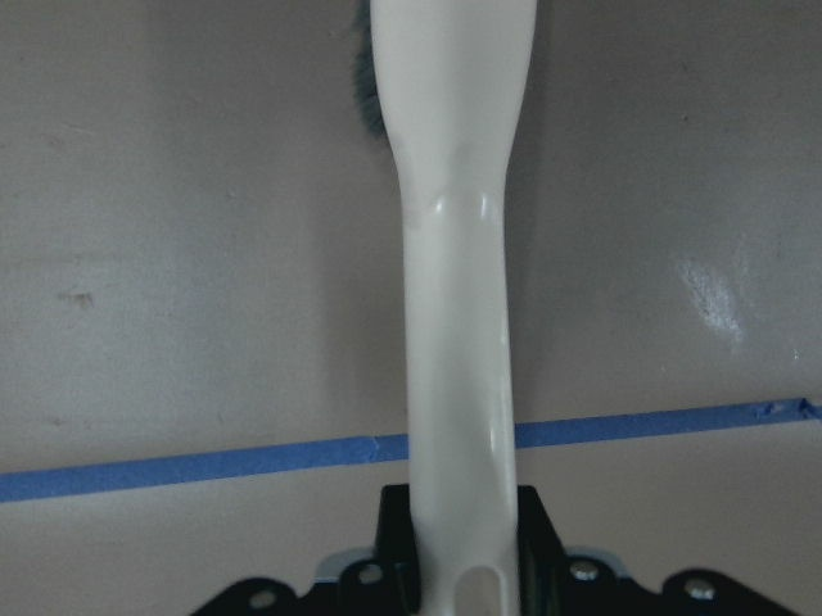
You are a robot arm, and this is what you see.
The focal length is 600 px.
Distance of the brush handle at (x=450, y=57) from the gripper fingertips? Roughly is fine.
0.12 m
